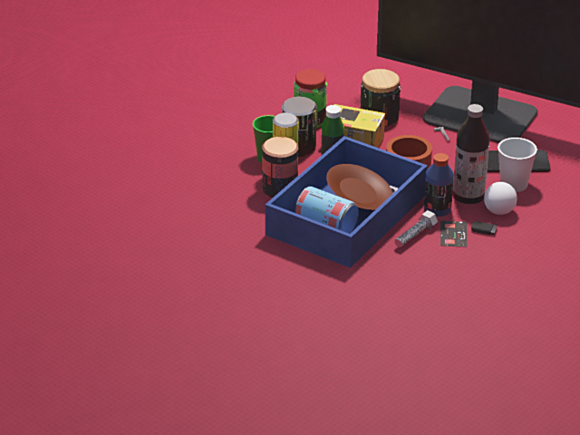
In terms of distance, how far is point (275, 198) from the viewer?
12.130 feet

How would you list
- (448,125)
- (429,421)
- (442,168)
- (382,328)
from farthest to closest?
(448,125) > (442,168) > (382,328) > (429,421)

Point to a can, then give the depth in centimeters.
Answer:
[327,209], 367.9 centimeters

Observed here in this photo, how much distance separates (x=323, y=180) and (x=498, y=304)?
1.688ft

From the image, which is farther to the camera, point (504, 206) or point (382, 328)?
point (504, 206)

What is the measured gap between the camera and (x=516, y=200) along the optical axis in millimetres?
3761

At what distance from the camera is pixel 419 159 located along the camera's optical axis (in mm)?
3865

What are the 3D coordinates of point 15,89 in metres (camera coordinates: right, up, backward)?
(-0.617, 0.289, -4.172)

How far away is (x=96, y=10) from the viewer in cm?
447.1

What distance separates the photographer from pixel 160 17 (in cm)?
444.5

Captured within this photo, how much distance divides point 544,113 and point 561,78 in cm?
17.8

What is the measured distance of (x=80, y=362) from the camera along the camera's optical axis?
11.134 ft

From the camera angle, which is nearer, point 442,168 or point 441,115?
point 442,168

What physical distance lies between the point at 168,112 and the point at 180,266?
570 millimetres

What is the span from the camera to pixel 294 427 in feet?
10.672

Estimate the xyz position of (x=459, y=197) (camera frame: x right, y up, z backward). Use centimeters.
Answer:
(34.8, 4.2, -381.7)

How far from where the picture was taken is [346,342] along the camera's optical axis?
3447mm

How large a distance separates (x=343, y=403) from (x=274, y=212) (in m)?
0.520
